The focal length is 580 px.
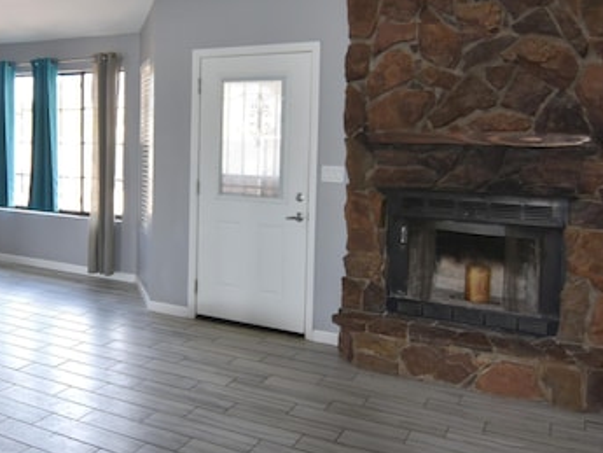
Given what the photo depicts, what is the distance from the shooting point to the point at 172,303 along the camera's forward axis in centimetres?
500

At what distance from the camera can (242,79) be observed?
4.49 meters

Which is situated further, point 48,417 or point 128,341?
point 128,341

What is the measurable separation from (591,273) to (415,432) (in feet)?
4.88

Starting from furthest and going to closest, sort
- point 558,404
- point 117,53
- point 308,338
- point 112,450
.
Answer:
point 117,53, point 308,338, point 558,404, point 112,450

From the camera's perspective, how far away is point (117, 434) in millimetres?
2972

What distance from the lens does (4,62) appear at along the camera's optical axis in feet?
20.8

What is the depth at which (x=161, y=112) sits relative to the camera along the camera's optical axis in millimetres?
4812

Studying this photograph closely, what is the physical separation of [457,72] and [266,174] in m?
1.55

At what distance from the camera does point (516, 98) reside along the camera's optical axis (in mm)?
3856

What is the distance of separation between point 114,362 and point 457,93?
9.46 ft

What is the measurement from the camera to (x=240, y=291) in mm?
4756

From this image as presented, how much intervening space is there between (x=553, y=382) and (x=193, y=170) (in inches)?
113

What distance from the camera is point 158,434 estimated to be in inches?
118

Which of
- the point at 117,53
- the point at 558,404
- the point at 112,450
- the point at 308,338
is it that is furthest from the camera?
the point at 117,53

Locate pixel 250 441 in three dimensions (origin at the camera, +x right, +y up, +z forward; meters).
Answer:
(-0.27, -1.07, 3.04)

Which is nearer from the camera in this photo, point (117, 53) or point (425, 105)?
point (425, 105)

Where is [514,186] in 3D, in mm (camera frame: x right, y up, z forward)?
(1303, 266, 3887)

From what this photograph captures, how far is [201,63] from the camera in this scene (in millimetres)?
4599

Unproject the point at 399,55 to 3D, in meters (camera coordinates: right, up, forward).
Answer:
(0.65, 1.17, 4.03)

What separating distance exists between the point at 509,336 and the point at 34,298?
3989 mm

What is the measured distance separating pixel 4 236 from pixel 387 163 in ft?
16.2

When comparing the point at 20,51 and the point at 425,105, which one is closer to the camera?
the point at 425,105
